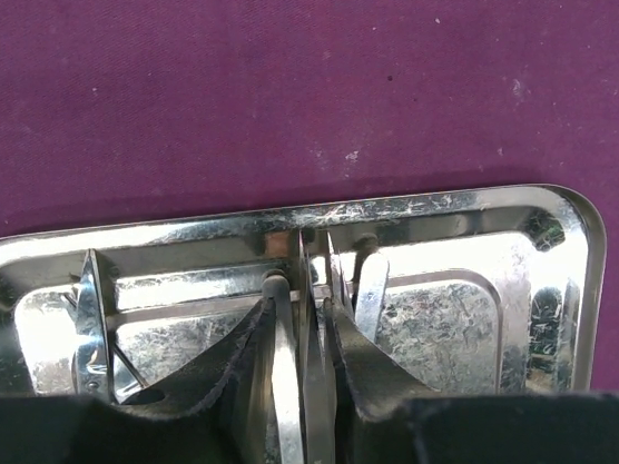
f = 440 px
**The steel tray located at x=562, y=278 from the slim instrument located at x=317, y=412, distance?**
About 11.8 centimetres, straight-line.

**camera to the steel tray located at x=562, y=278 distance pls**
18.1 centimetres or so.

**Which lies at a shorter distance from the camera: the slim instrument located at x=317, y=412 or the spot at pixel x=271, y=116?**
Going with the spot at pixel x=271, y=116.

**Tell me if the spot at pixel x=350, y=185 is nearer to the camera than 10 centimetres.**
no

